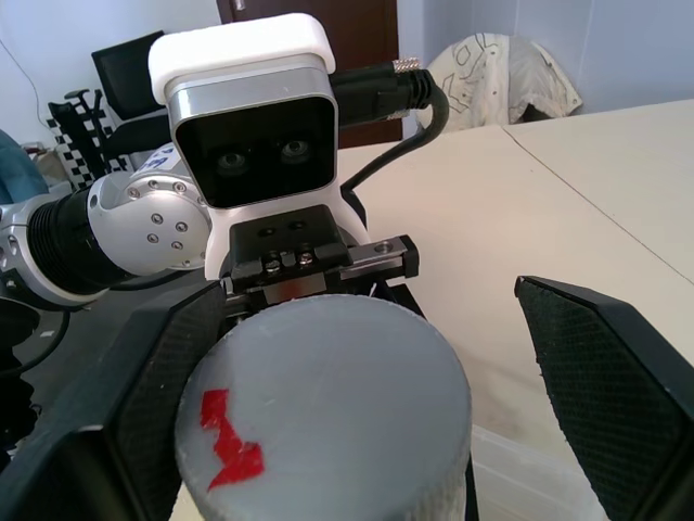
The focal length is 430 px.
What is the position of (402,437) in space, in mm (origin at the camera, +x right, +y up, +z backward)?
(9, -27, -64)

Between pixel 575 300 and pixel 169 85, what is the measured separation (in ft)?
0.34

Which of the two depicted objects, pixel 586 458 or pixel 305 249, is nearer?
pixel 586 458

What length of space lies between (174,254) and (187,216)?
0.03 meters

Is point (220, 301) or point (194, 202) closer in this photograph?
point (220, 301)

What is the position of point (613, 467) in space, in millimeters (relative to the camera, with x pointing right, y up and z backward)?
(43, -33, -68)

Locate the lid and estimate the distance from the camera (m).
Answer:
[325, 401], 0.071 m

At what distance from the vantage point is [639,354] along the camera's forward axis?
0.06 meters

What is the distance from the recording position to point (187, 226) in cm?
21.6

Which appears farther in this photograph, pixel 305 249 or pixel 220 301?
pixel 305 249

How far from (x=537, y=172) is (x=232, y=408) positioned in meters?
0.53

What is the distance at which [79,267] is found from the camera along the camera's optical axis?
0.23 meters

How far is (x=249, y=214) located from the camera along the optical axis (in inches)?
5.95

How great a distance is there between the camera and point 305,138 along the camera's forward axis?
0.393ft

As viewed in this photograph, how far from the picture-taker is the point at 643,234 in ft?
1.28

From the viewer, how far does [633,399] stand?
0.206 ft

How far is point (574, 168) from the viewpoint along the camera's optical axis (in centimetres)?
51.0

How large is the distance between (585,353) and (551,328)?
0.01 meters
